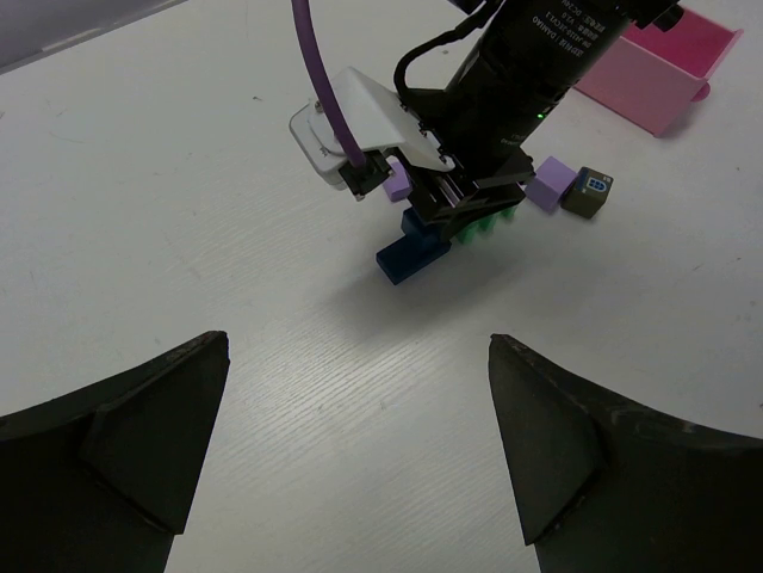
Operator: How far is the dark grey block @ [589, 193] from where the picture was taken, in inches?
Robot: 15.8 in
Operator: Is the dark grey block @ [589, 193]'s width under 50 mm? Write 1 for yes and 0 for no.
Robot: 1
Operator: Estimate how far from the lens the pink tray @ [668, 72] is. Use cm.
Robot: 40.7 cm
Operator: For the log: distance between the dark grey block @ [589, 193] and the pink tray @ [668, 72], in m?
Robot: 0.131 m
